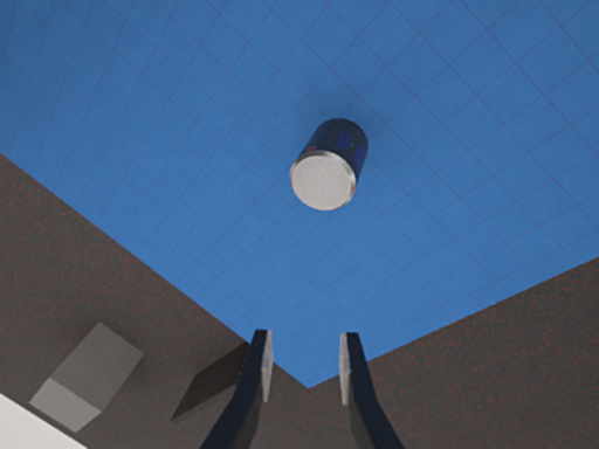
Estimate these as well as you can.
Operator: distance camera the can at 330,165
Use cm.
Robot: The camera is 40.6 centimeters from the can at 330,165.
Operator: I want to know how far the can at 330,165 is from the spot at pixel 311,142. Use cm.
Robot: Looks like 4.7 centimeters.
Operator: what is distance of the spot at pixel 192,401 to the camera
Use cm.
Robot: Its depth is about 212.8 centimeters.
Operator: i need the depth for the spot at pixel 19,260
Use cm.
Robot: The spot at pixel 19,260 sits about 229.3 centimeters away.
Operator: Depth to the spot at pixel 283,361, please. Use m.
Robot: Estimated at 0.811 meters.
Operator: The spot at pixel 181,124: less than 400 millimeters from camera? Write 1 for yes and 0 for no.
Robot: 0
